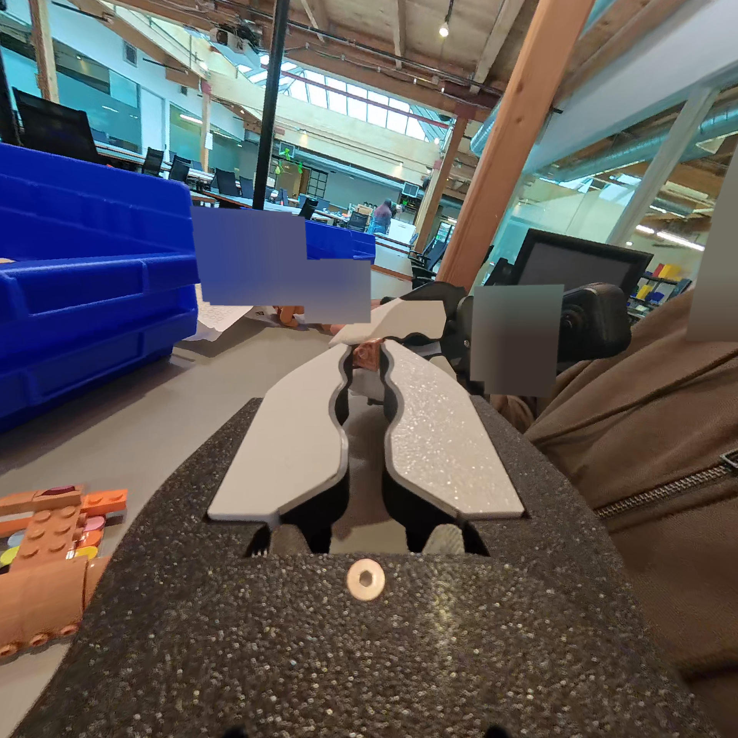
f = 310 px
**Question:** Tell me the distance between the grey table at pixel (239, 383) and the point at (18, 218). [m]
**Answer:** 0.242 m

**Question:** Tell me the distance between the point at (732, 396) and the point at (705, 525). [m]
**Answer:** 0.088 m

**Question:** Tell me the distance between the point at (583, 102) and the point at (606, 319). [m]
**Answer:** 5.372 m

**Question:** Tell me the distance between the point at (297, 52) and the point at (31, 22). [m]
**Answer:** 3.817 m

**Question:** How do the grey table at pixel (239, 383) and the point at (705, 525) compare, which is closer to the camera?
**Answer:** the point at (705, 525)

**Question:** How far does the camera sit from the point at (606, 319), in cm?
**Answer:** 17.3 cm

